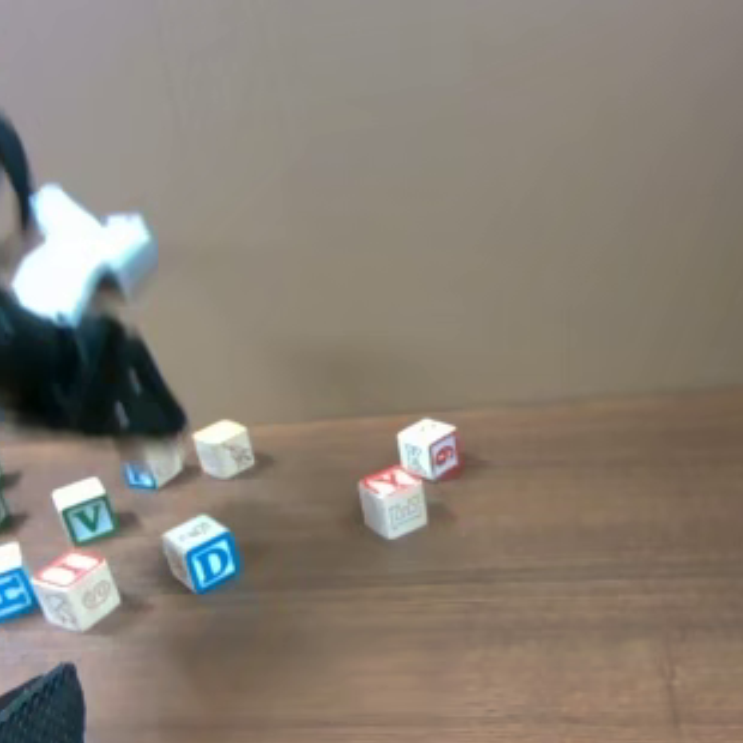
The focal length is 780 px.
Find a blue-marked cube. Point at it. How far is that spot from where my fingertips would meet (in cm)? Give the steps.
Where the fingertips would meet: at (456, 714), depth: about 9.5 cm
Blue-marked cube: at (195, 542), depth: about 43.7 cm
Ahead = object depth - fingertip depth = 43.7 - 9.5 = 34.2 cm
Right of the fingertips: about -14.7 cm
Down from the fingertips: about 2.9 cm
Distance = sqrt(ahead^2 + right^2 + down^2) = sqrt(34.2^2 + (-14.7)^2 + 2.9^2) = 37.3 cm
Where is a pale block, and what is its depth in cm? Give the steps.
Pixel: (394, 499)
Opposite edges: (384, 472), (404, 534)
Size in the image = sqrt((404 - 384)^2 + (534 - 472)^2) = 65 px
Physical size: about 3.9 cm
Depth = focal length * physical size / size in the image = 780 * 3.9 / 65 = 46.8 cm
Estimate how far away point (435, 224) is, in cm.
57.5
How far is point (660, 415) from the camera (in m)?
0.579
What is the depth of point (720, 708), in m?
0.325
